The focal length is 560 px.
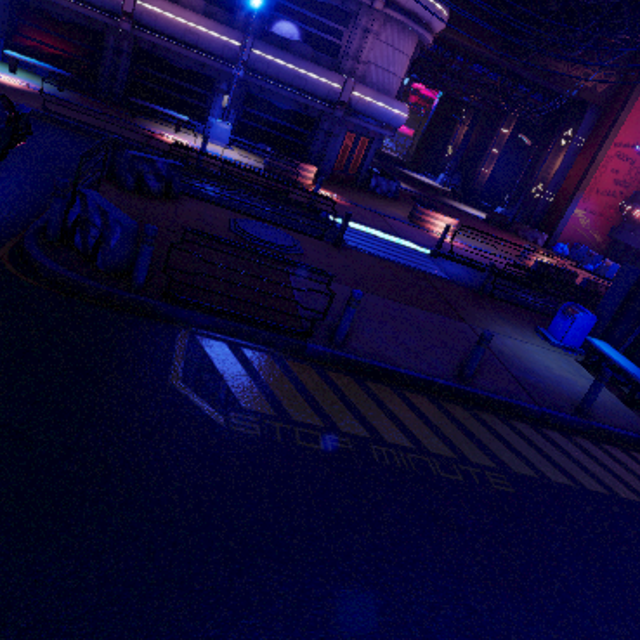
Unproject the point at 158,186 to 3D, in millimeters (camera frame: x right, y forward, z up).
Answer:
(-4139, 14341, 3384)

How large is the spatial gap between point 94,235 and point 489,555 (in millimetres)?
7760

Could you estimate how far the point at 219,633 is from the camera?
4371mm

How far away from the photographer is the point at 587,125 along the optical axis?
123 ft

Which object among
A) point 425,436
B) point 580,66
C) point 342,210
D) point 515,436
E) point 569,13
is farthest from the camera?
point 580,66

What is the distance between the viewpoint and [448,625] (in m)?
5.34

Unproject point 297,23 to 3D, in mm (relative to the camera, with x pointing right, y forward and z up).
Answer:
(-1032, 25603, 13262)

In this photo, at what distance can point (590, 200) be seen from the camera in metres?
37.5

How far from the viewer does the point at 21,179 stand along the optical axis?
12.4 m

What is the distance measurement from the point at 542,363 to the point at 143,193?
10890mm

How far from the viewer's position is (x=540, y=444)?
993 centimetres

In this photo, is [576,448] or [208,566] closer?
[208,566]

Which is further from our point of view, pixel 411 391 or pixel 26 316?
pixel 411 391

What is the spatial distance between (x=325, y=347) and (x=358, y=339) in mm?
1149

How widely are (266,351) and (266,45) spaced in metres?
20.0

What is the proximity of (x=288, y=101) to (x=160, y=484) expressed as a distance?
2438cm

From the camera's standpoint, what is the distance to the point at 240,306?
32.9ft

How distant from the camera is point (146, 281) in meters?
9.48

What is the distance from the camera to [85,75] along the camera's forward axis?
25.3 metres

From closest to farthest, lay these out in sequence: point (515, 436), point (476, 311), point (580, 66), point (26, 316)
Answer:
point (26, 316) < point (515, 436) < point (476, 311) < point (580, 66)

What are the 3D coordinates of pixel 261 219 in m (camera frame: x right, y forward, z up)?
(-1.71, 16.14, 2.86)

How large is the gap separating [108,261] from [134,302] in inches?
37.5

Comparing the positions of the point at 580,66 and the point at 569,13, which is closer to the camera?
the point at 569,13
